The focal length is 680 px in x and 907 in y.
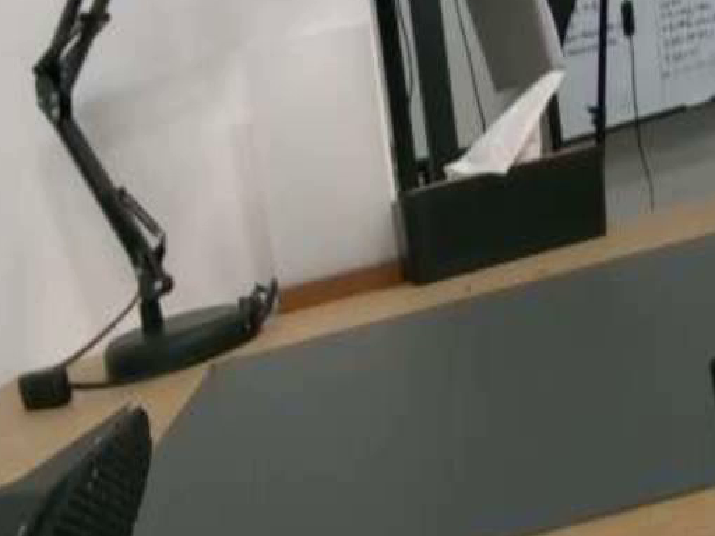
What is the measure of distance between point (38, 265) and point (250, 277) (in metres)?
0.271

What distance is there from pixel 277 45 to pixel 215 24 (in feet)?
0.258

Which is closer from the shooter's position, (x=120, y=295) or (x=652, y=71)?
(x=120, y=295)

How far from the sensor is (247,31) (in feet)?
2.791

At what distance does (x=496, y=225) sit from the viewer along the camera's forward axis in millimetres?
779

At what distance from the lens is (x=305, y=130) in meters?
0.854

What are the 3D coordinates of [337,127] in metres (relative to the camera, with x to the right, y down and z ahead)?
(-0.023, -0.128, 0.856)

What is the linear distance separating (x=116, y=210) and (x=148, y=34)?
20.6cm

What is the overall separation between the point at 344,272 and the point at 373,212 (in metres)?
0.068

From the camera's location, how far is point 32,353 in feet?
2.907

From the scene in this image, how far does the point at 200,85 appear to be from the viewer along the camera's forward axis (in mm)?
858

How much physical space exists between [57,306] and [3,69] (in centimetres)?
22.6

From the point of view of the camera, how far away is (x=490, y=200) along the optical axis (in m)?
0.775

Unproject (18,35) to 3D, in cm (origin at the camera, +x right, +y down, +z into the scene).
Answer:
(-40.8, -20.9, 84.3)

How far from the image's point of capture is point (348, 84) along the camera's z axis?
2.802 feet

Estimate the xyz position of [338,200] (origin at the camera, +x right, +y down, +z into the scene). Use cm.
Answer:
(-2.2, -6.2, 86.0)

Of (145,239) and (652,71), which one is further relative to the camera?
(652,71)

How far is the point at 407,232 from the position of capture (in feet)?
2.560

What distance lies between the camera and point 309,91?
0.851 metres

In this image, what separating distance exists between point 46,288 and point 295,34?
400mm
